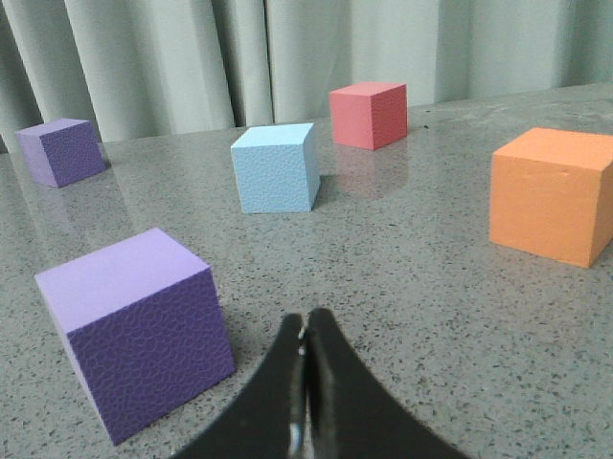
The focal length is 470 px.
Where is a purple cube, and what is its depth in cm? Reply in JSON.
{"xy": [139, 324], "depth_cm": 19.3}
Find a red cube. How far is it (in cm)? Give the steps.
Position in the image: (369, 115)
Opposite edges: (331, 116), (407, 116)
Apparent span = 407 - 331 = 76 px
True span ≈ 8.5 cm
Depth = focal length · true span / apparent span = 470 · 8.5 / 76 = 52.6 cm
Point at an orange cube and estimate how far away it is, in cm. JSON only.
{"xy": [552, 193], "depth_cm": 27.0}
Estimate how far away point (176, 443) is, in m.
0.199
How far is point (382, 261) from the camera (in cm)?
30.7
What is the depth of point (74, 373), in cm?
24.6
